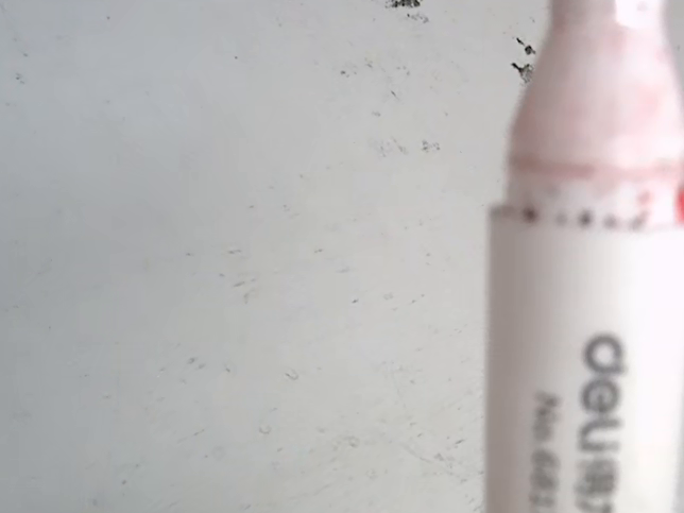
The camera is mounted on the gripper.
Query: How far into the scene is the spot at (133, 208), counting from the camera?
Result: Approximately 32.2 centimetres.
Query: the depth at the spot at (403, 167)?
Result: Maybe 37.4 centimetres.
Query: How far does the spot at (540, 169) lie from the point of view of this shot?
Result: Somewhere near 4.8 centimetres.
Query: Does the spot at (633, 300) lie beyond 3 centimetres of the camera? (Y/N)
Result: Y.
